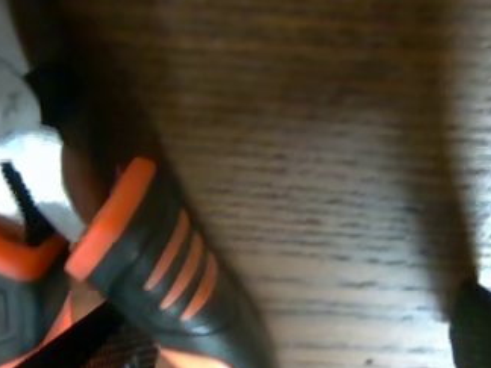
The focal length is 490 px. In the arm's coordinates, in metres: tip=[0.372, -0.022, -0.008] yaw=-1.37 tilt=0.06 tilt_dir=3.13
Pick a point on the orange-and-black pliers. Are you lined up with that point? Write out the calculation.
Orange-and-black pliers: at (132, 256)
Spot straight below the gripper: (301, 292)
Offset right in the picture ≈ -0.023 m
Offset up in the picture ≈ 0.025 m
Picture right, in the arm's axes = (cos(yaw), sin(yaw)) = (cos(-1.37), sin(-1.37)) = (0.199, -0.980)
Picture up, in the arm's axes = (-sin(yaw), cos(yaw)) = (0.980, 0.199)
Move = offset right × picture right + offset up × picture up = -0.023 × (0.199, -0.980) + 0.025 × (0.980, 0.199) = (0.020, 0.028) m
New position = tip + move = (0.372, -0.022) + (0.020, 0.028) = (0.392, 0.006) m
Length of the move = √(0.020² + 0.028²) = 0.034 m
Lined up (within 0.02 m)? 0.034 ≥ 0.02, so no
